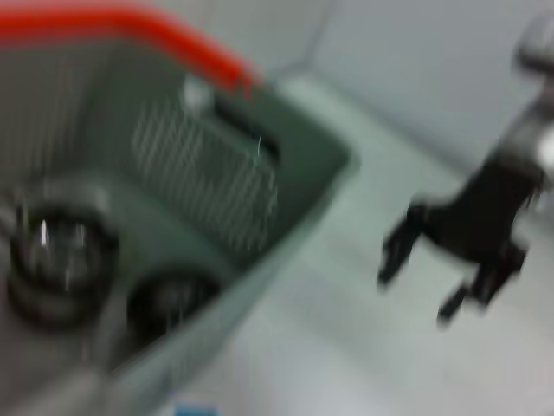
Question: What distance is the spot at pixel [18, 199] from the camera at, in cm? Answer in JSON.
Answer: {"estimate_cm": 47.6}

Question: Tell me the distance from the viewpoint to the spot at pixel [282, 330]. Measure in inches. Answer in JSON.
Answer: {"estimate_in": 20.3}

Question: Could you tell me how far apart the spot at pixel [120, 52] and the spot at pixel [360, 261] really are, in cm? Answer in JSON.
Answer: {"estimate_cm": 36.7}

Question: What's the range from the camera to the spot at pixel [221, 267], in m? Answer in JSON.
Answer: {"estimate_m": 0.526}

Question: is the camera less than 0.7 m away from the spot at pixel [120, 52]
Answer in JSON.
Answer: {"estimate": true}

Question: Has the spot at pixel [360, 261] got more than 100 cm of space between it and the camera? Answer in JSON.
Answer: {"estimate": false}

